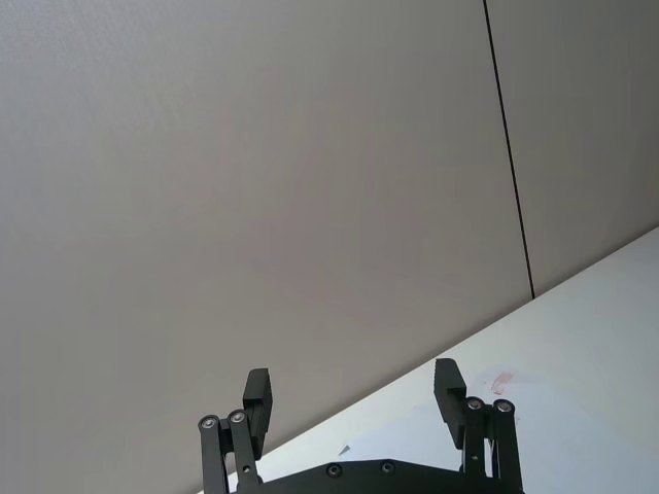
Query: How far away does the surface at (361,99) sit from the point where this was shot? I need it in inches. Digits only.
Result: 15.8
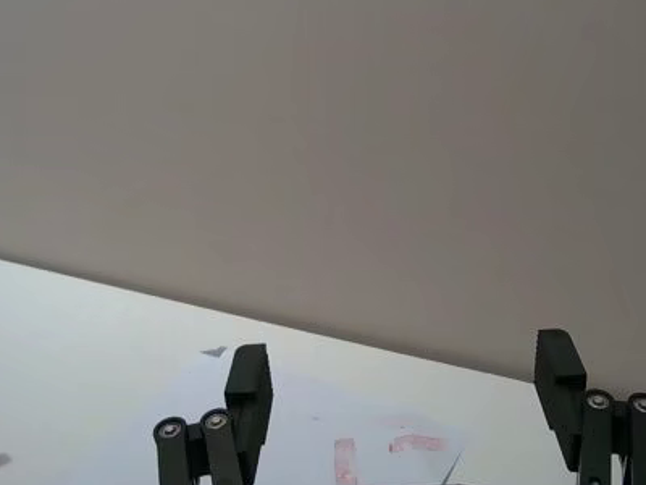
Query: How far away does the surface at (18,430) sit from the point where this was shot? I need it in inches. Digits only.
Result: 17.1
